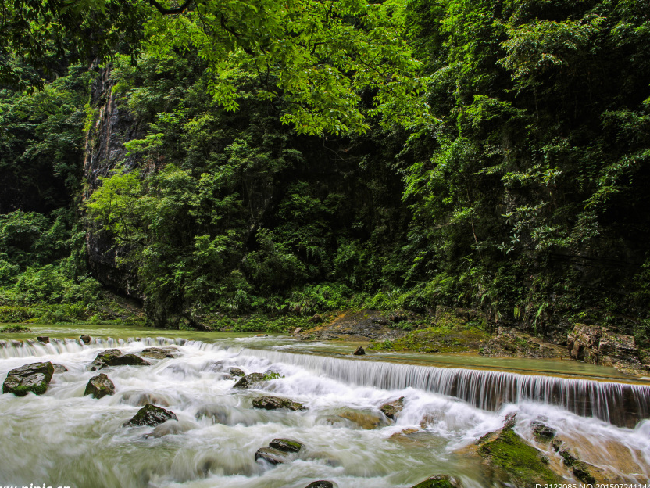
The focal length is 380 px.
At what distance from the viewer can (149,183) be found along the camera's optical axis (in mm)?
15182

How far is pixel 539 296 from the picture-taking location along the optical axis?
8908 mm

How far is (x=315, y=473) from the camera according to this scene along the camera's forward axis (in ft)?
14.0

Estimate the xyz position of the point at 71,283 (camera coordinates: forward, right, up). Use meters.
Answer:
(18.97, -12.96, -2.01)

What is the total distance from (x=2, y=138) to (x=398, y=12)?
24.7 metres

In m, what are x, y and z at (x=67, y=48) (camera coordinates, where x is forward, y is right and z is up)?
(4.46, -3.14, 2.37)

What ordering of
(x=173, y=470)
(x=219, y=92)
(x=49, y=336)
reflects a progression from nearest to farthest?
(x=173, y=470)
(x=219, y=92)
(x=49, y=336)

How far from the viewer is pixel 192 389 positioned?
274 inches

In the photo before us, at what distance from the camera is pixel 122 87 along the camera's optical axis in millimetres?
18378

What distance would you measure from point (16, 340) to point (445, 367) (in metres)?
9.35

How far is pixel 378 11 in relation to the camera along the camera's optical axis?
6712 mm

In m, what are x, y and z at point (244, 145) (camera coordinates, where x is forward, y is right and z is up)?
(14.81, -3.19, 3.85)

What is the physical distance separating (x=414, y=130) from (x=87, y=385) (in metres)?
11.0

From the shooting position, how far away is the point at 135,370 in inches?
302

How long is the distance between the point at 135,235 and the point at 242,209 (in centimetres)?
457

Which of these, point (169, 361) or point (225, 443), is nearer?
point (225, 443)

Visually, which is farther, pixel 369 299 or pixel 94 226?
pixel 94 226

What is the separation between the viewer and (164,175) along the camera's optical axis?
14.7 metres

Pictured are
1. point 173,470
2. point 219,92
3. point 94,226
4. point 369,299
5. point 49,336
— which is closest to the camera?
point 173,470

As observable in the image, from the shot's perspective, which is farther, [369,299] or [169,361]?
[369,299]

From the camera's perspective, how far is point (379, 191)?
14.9m

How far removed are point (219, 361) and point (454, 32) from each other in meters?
11.1

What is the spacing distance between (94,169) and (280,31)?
65.4ft
